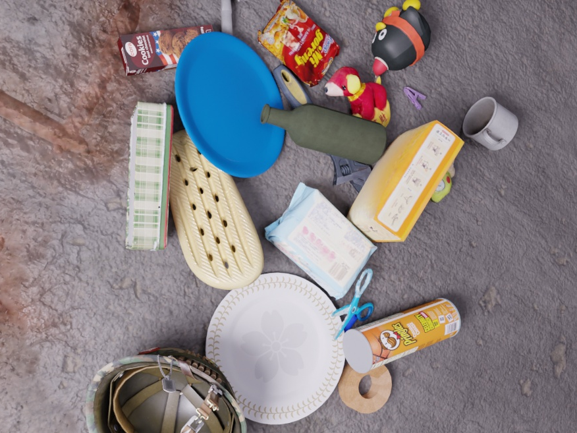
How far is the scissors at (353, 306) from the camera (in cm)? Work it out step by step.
Edges: (371, 269), (335, 340)
Physical span parallel to the image plane ≈ 13.6 cm
Span in pixels = sqrt((371 - 335)^2 + (340 - 269)^2) = 80 px
Focal length ≈ 600 px
Distance from the camera = focal length * physical span / span in pixels = 600 * 13.6 / 80 = 102.0 cm
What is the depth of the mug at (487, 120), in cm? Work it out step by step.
Edges: (469, 109), (511, 141)
Physical span parallel to the image plane ≈ 10.1 cm
Span in pixels = sqrt((511 - 469)^2 + (141 - 109)^2) = 53 px
Distance from the camera = focal length * physical span / span in pixels = 600 * 10.1 / 53 = 114.3 cm
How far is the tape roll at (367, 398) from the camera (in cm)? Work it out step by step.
Edges: (337, 388), (391, 388)
Physical span parallel to the image plane ≈ 9.5 cm
Span in pixels = 391 - 337 = 54 px
Distance from the camera = focal length * physical span / span in pixels = 600 * 9.5 / 54 = 105.6 cm
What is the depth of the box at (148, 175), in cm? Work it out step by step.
Edges: (152, 102), (144, 250)
Physical span parallel to the image plane ≈ 21.1 cm
Span in pixels = sqrt((152 - 144)^2 + (250 - 102)^2) = 148 px
Distance from the camera = focal length * physical span / span in pixels = 600 * 21.1 / 148 = 85.5 cm
